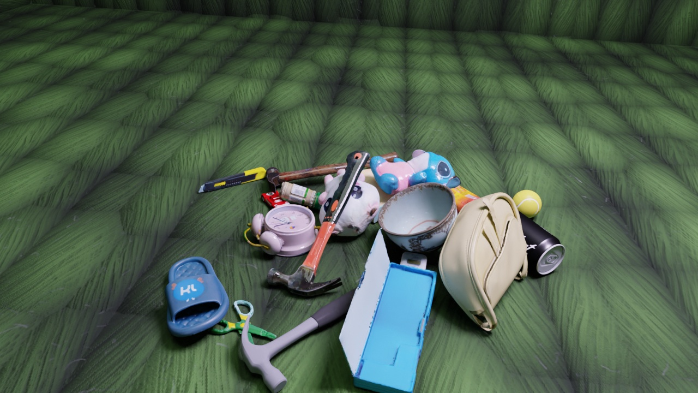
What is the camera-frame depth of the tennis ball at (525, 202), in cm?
115.2
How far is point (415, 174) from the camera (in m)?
1.081
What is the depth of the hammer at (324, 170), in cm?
122.8
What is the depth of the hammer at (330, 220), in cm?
98.2
